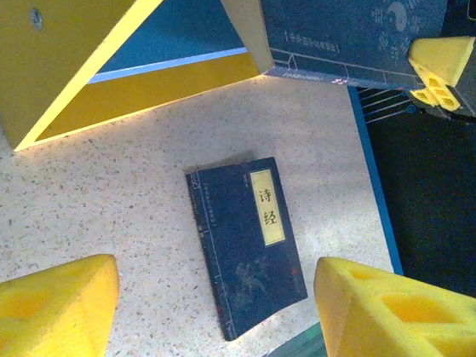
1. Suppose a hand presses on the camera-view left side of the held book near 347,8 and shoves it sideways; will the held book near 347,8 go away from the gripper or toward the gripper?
away from the gripper
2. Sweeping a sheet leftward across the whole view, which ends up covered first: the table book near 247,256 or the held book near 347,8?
the held book
